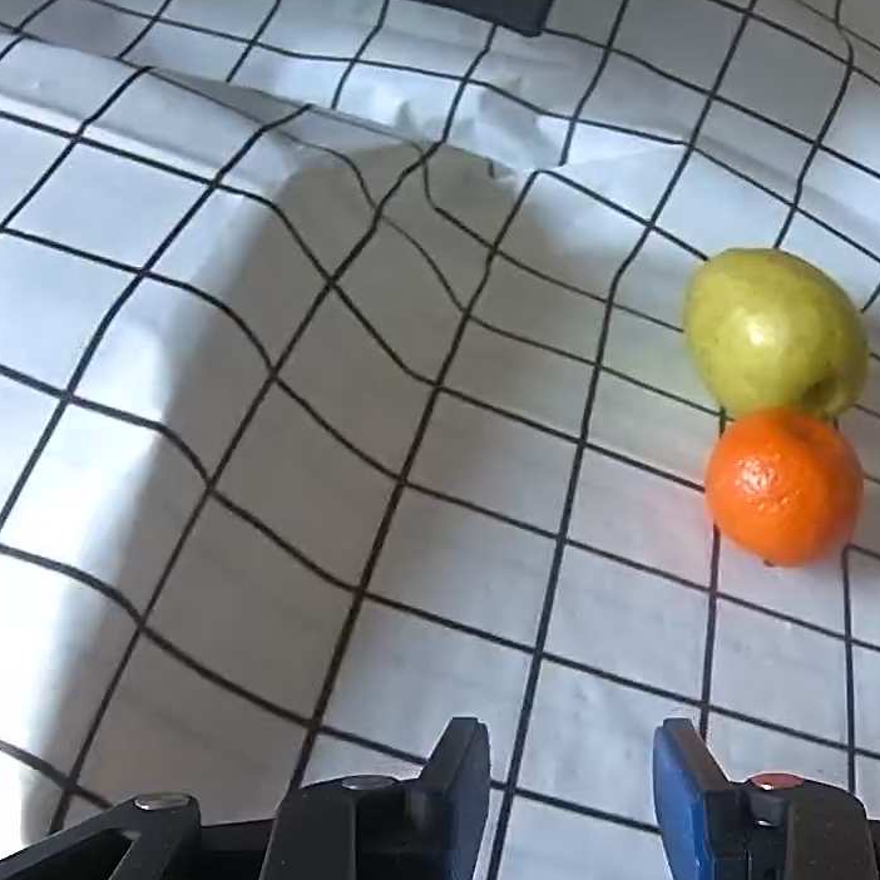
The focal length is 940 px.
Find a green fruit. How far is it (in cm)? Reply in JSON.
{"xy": [767, 322], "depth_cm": 28.5}
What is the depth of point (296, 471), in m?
0.231
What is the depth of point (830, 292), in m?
0.290
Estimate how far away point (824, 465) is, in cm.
25.9
